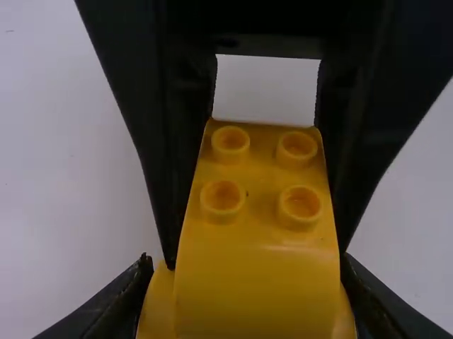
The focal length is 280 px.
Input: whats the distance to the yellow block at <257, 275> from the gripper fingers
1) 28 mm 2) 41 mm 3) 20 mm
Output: 2
